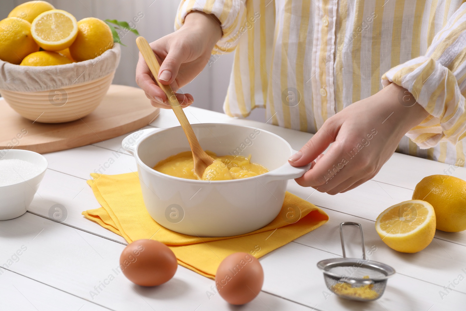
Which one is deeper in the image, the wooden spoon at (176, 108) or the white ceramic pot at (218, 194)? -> wooden spoon
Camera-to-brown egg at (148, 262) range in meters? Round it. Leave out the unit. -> 0.60
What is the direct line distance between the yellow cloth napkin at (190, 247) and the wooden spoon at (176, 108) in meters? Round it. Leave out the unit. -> 0.19
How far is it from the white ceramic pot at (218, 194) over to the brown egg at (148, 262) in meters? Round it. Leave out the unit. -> 0.10
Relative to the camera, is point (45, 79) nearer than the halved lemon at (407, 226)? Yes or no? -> No
